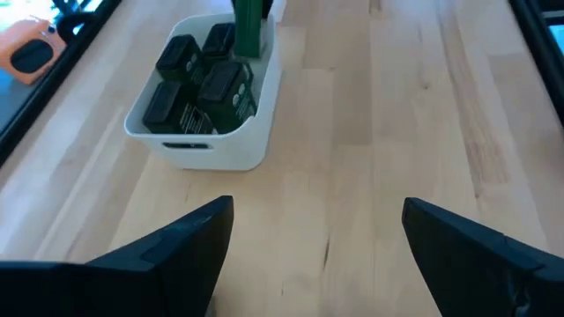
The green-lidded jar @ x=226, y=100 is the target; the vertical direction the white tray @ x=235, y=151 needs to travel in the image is up.
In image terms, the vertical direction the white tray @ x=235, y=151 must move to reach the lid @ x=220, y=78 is up.
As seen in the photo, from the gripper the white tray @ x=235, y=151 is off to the left.
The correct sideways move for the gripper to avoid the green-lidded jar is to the right.
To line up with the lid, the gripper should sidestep left.
